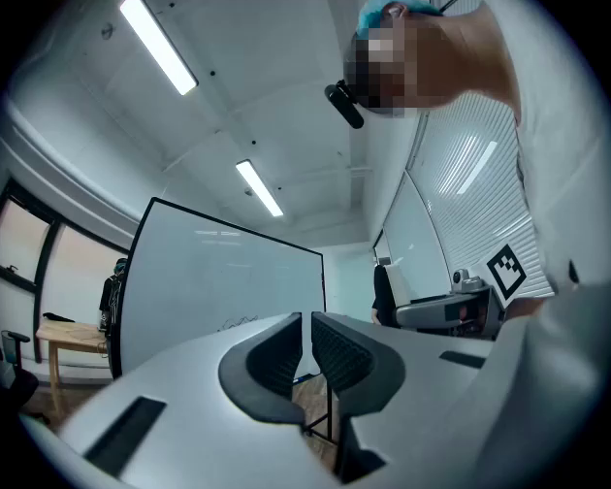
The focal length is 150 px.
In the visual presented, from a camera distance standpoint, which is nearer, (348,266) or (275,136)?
(275,136)

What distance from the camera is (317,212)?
11.738 ft

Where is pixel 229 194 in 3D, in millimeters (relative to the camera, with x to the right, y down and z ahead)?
(-1496, -983, 2616)

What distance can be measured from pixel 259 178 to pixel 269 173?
2.358 ft

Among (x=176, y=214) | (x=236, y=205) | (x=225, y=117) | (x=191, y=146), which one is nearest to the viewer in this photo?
(x=176, y=214)

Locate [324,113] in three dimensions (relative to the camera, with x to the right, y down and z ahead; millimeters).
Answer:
(242, -1717, 1524)

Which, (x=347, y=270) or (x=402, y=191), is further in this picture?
(x=347, y=270)

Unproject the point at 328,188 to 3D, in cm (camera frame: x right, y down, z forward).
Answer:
(45.6, -112.3, 281.6)

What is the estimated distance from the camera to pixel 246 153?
185.3cm

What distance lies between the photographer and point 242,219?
343.4 cm

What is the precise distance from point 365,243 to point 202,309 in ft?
10.06

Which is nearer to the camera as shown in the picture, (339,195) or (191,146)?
(191,146)

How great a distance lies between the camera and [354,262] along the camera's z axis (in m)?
2.98

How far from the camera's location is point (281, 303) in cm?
83.0

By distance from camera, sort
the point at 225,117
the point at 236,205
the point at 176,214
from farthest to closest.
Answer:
the point at 236,205 > the point at 225,117 > the point at 176,214

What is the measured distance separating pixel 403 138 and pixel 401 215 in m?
0.83

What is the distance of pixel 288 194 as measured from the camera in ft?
9.59

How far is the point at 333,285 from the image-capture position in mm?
2972

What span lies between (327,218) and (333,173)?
1.31 m

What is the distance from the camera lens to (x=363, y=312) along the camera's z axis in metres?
2.61

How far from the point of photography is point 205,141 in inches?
57.11

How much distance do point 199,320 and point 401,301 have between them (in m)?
0.72

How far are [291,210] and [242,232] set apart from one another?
8.977 feet
